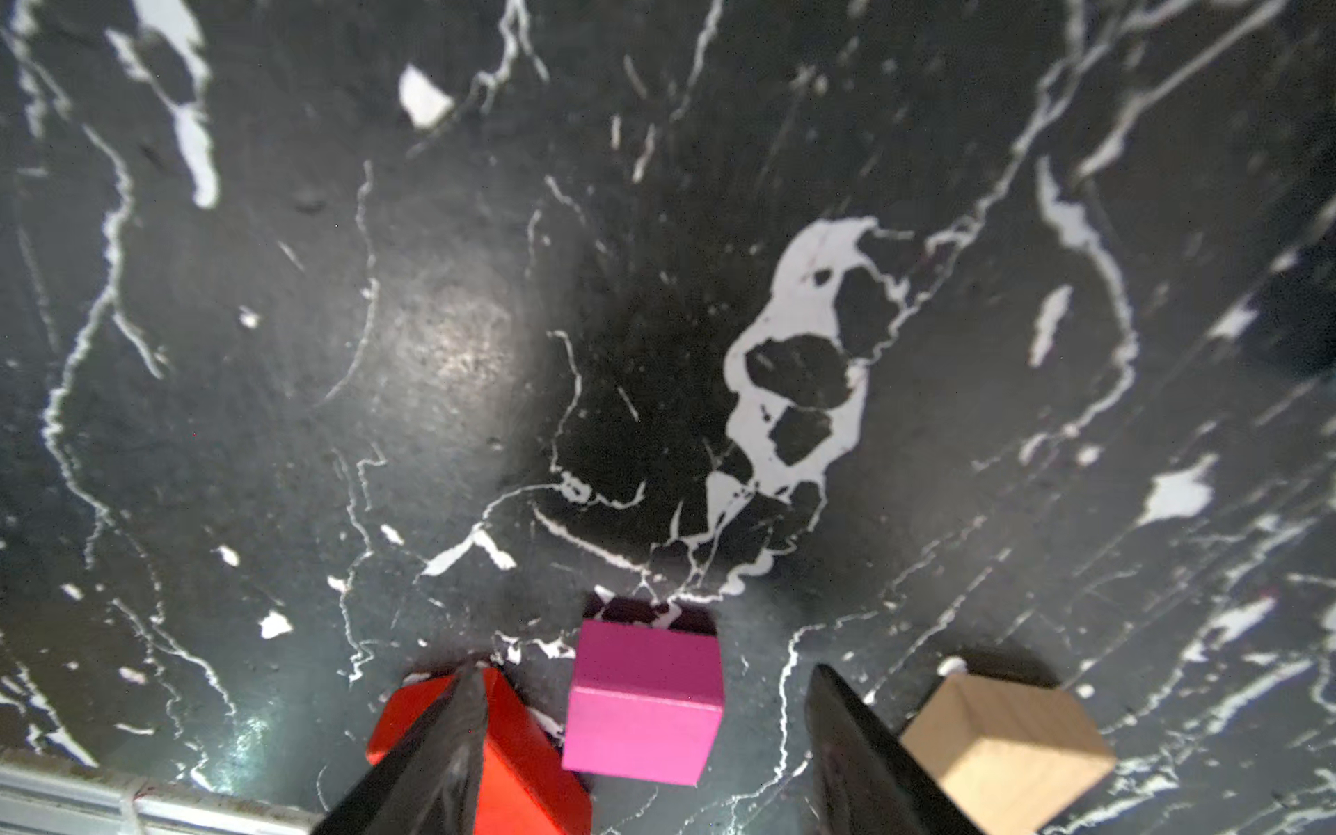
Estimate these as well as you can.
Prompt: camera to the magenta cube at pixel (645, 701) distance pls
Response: It's 0.091 m away.

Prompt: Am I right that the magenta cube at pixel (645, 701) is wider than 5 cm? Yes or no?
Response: No.

